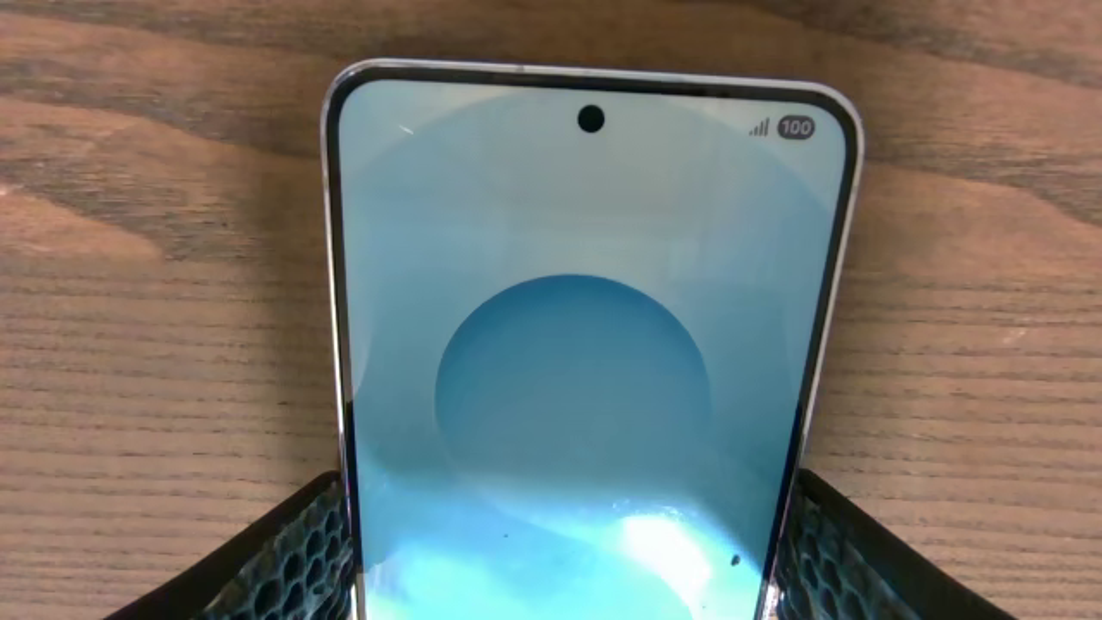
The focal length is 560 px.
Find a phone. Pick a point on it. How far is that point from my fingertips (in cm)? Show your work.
Where the fingertips would meet: pixel (549, 508), depth ≈ 9.5 cm
Phone: pixel (588, 221), depth ≈ 7.3 cm
Forward = object depth - fingertip depth = 7.3 - 9.5 = -2.2 cm
Right of the fingertips ≈ 0.5 cm
Down from the fingertips ≈ -4.5 cm
Total distance = sqrt(forward^2 + right^2 + down^2) = sqrt((-2.2)^2 + 0.5^2 + (-4.5)^2) = 5.0 cm
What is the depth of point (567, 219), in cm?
7.3
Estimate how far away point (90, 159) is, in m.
0.080
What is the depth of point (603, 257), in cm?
7.5
